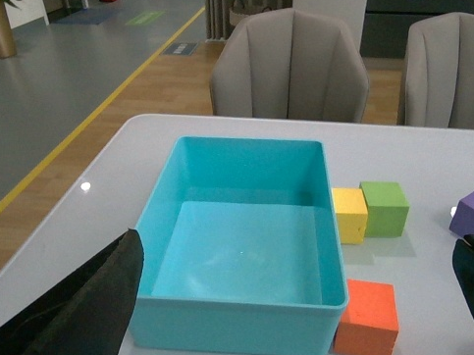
TCP to the turquoise bin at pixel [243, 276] along tool axis (millimetres) = 301
end effector aim correction toward the turquoise bin (millimetres) = left 29, then down 323
